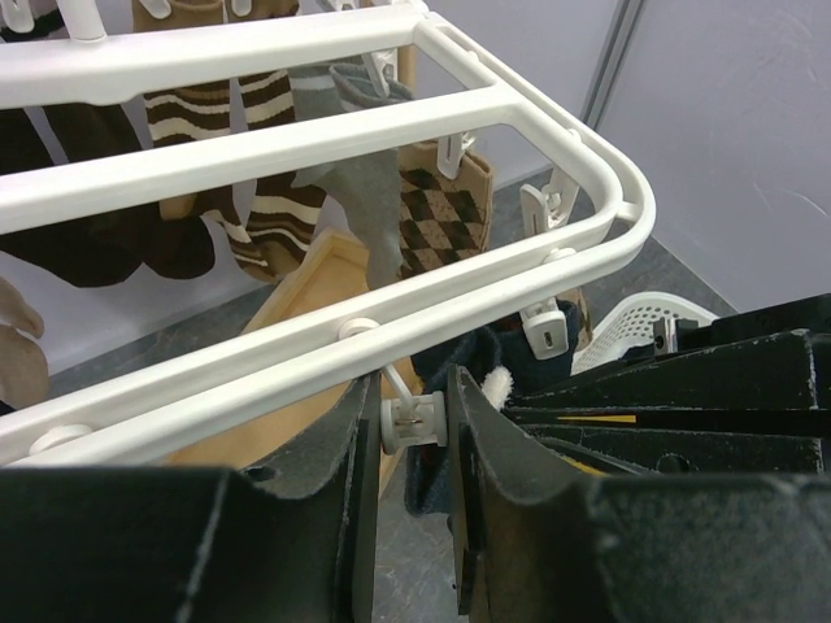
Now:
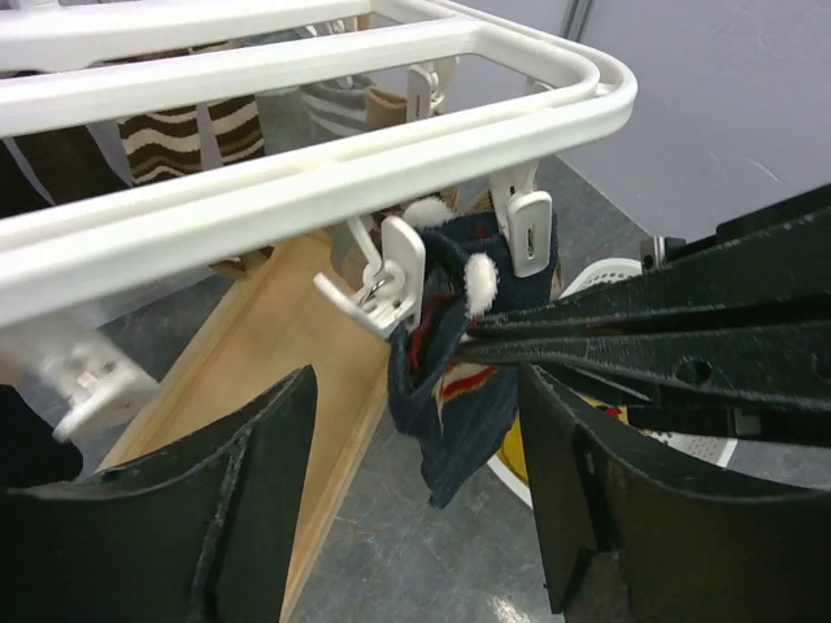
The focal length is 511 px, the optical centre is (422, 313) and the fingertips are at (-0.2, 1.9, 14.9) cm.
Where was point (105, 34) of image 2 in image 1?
[154, 67]
